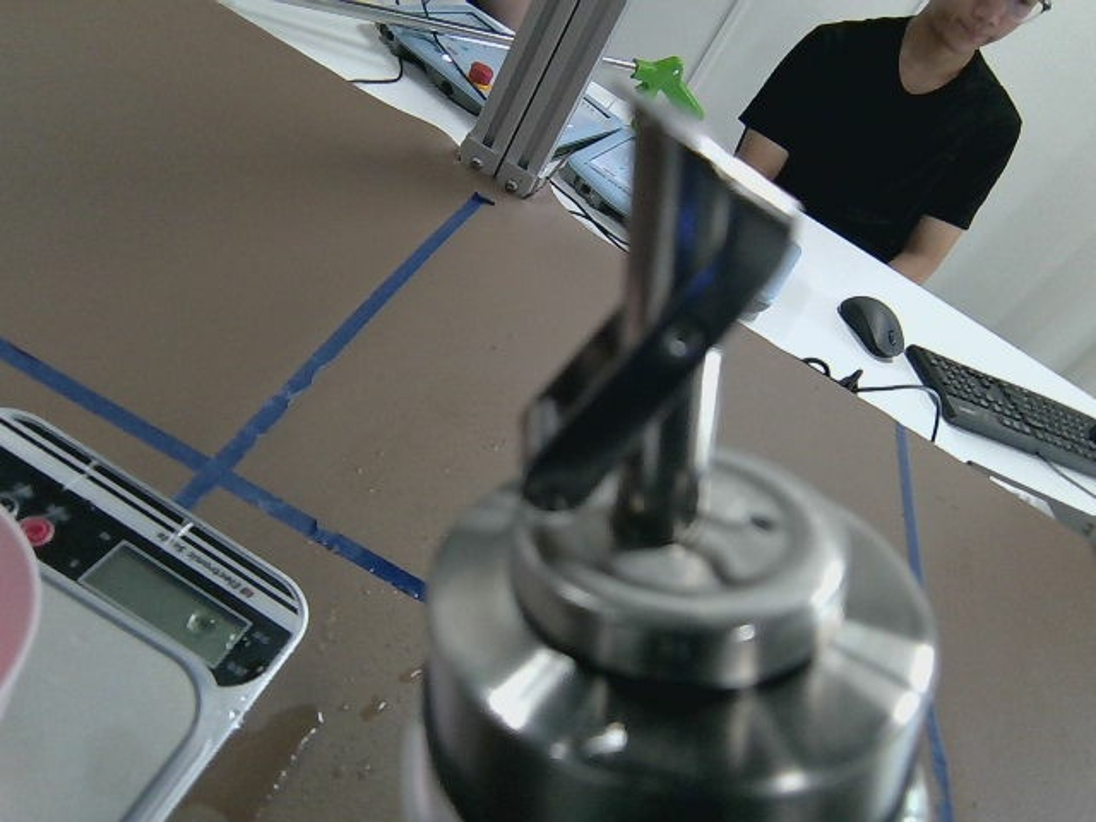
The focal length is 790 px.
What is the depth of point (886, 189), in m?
1.465
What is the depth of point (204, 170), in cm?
48.4
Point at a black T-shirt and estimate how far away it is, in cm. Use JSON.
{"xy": [884, 158], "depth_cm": 144.6}
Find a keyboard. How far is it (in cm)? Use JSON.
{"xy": [980, 403], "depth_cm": 102.9}
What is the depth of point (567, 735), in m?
0.127
